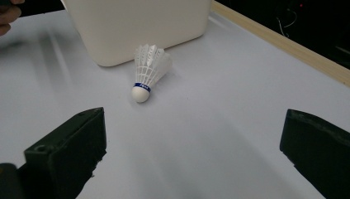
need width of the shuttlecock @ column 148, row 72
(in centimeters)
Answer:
4.3 centimeters.
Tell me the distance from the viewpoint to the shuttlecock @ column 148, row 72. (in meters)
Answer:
0.261 meters.
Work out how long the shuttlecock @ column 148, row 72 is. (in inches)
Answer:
3.0 inches.
